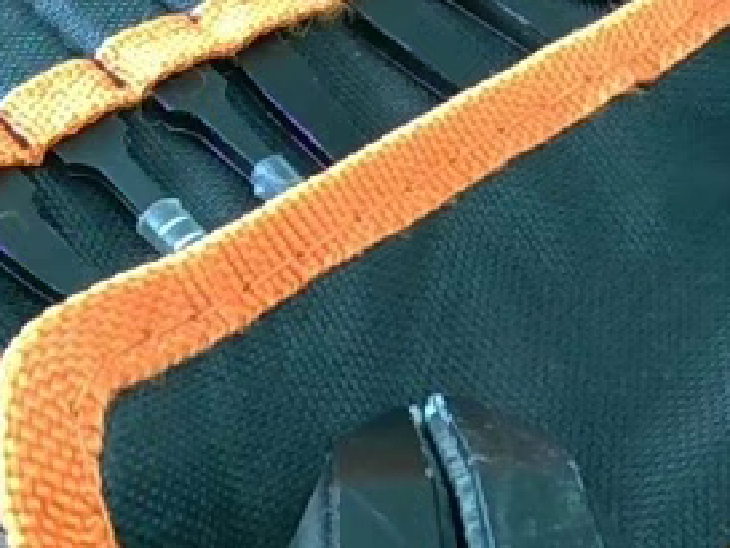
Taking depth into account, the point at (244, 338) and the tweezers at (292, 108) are 0.036 m apart.
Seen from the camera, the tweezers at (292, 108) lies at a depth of 0.128 m.
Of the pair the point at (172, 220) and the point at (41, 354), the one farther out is the point at (172, 220).
